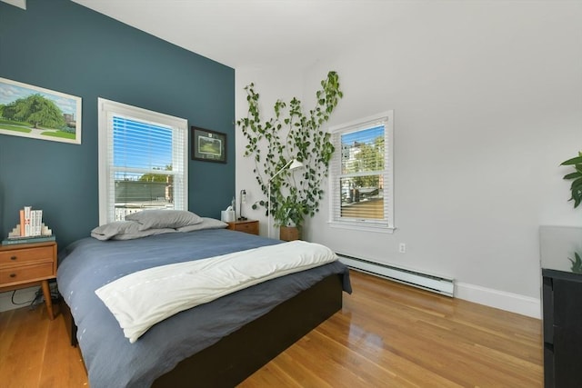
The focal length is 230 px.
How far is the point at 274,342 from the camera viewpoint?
4.88ft

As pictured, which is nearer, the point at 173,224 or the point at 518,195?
the point at 518,195

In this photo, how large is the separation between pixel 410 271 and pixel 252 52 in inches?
141

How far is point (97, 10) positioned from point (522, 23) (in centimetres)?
422

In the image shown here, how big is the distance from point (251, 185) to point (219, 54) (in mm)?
2035

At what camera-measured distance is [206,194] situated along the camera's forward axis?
357 centimetres

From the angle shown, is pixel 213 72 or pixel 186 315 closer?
pixel 186 315

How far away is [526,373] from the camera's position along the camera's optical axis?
133cm

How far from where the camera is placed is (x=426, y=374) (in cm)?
134

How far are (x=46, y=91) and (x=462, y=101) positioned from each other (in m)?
4.09

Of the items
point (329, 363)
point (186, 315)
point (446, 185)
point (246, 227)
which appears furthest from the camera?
point (246, 227)

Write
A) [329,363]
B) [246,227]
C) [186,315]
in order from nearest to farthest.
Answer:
1. [186,315]
2. [329,363]
3. [246,227]

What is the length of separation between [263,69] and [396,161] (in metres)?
2.63

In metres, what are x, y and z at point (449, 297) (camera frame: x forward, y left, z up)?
(2.34, -1.58, -1.03)

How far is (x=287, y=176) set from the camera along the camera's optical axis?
3922 mm

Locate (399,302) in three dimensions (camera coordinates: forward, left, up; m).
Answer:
(2.25, -1.04, -1.04)

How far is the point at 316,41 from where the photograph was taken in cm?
319

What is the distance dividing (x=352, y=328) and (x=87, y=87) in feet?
11.7

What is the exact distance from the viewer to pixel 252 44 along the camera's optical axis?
10.7ft

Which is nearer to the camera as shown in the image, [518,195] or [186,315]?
[186,315]

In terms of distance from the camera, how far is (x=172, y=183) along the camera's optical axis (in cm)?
326

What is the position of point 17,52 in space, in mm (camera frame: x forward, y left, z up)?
(2193, 2551, 1324)

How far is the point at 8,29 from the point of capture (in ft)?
7.07
